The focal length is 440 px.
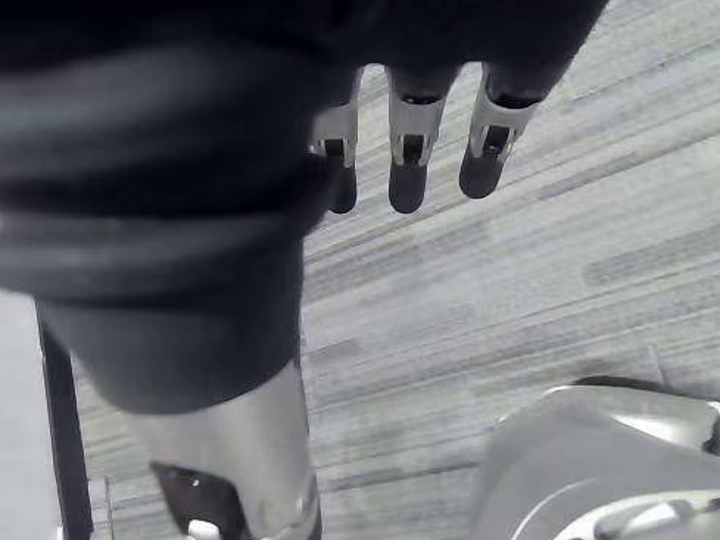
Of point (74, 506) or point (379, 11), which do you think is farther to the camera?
point (74, 506)

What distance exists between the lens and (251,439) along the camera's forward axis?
6.7 centimetres

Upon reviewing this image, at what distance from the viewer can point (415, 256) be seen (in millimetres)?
631

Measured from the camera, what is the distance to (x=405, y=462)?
589 mm

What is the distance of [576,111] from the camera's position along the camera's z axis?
0.59 metres

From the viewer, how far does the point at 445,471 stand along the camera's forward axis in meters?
0.57

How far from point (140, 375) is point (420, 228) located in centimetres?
59.2

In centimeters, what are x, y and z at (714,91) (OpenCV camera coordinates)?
(42.6, -21.3, 54.7)

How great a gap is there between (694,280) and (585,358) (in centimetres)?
15.1

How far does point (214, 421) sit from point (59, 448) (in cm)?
96.4

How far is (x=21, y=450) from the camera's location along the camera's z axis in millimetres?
760

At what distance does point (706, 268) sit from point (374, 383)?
0.43m

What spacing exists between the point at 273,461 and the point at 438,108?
0.368 ft

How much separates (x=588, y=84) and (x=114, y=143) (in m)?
0.68

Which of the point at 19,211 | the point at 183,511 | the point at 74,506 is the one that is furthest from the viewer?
the point at 74,506

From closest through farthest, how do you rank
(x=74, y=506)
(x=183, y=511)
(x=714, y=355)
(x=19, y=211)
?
(x=19, y=211), (x=183, y=511), (x=714, y=355), (x=74, y=506)

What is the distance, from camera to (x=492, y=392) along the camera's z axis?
1.850ft

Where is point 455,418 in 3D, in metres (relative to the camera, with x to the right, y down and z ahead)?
(0.128, 0.199, 0.574)

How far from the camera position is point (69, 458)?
792 millimetres

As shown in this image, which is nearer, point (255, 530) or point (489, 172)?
point (255, 530)

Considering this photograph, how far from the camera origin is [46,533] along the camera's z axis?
0.74m

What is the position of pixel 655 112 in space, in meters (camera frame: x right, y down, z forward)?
(0.365, -0.193, 0.565)

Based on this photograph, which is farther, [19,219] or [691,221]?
[691,221]
